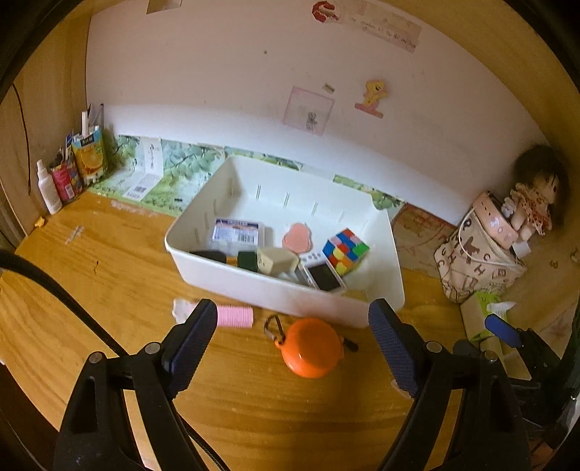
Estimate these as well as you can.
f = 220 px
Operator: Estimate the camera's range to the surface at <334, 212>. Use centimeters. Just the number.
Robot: 43.8
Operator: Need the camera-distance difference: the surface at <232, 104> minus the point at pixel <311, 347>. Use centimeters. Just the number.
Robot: 8.6
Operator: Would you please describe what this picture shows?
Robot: A wide-angle view looks down on a wooden table with a white bin of mixed items, a few loose objects in front of it, and black gripper parts at the edges of the view.
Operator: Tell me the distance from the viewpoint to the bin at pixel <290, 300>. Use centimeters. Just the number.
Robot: 26.1
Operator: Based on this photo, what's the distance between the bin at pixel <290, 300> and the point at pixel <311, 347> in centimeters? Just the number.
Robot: 6.3
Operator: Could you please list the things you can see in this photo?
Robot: There is a white bin holding assorted small items, a round orange object, a wooden table, a basket, a doll and black gripper parts.
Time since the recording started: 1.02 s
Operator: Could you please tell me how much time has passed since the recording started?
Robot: 1.02 seconds
